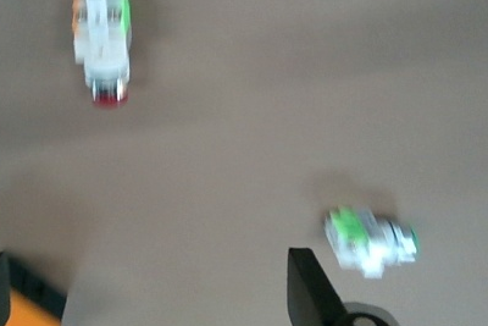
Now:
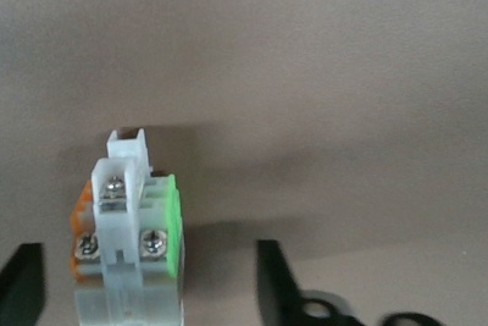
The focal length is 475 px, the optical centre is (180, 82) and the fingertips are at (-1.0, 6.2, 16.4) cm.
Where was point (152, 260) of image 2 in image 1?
[114, 25]
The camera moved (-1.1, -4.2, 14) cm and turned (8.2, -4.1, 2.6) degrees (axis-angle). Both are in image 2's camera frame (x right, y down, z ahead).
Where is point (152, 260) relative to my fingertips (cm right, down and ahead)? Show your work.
Same point in image 1: (114, 25)
Lens distortion: small
With the camera's turn undone = (114, 25) rotated by (-8.2, 4.1, -2.6) degrees = (148, 96)
Disparity in y = 96 - 260 = -164 px
Pixels from centre = 96 - 82 = 14 px
Depth = (focal length × move down - pixels from centre × move ahead) / disparity = (475 × (-4.2) - 14 × 14) / (-164) = (-1995 - 196) / (-164) = -2191 / (-164) = 13.4 cm
Right of the camera = (x - centre x) × depth / focal length = (152 - 180) × 13.4 / 475 = -0.8 cm
Down from the camera = (y - centre y) × depth / focal length = (260 - 82) × 13.4 / 475 = 5.0 cm
From the fingertips = (right, down, depth) - fingertips = (-0.8, 5.0, 13.4) - (-1.0, 6.2, 16.4) = (0.2, -1.2, -3.0) cm
If I closed now, would that point be between the fingertips? maybe
